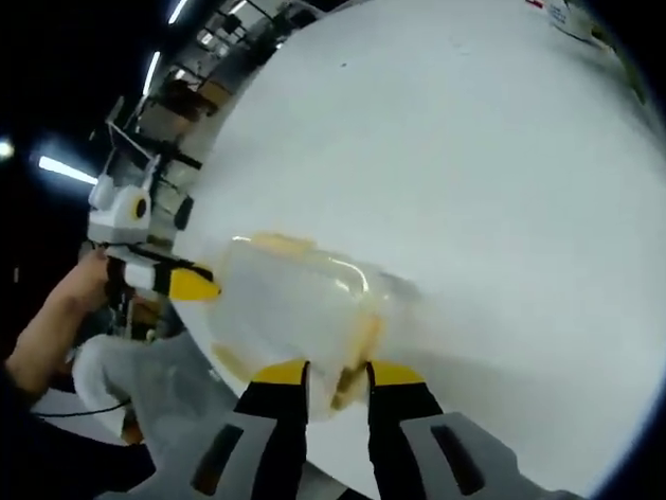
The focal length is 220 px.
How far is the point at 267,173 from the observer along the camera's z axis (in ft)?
1.12

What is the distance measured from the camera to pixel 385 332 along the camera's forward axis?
179 millimetres

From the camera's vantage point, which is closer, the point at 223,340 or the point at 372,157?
the point at 372,157

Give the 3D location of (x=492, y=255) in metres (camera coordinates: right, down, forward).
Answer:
(0.126, 0.004, 0.144)

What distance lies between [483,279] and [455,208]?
6.5 cm

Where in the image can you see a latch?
(359, 332)

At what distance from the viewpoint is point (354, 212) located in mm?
227

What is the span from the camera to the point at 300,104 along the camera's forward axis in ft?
1.17

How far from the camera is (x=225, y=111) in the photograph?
306.8 cm

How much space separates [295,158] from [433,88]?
21.8cm

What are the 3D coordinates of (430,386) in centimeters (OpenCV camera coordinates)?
(7.8, 10.9, 14.4)

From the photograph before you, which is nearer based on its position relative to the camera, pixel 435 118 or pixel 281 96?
pixel 435 118

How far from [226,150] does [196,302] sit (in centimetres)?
38.5

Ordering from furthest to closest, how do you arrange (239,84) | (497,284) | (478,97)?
1. (239,84)
2. (478,97)
3. (497,284)

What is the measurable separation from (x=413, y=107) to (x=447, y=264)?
0.19 metres

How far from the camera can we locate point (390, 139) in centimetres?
22.5

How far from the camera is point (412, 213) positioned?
7.56 inches

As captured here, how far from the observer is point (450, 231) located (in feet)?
0.55
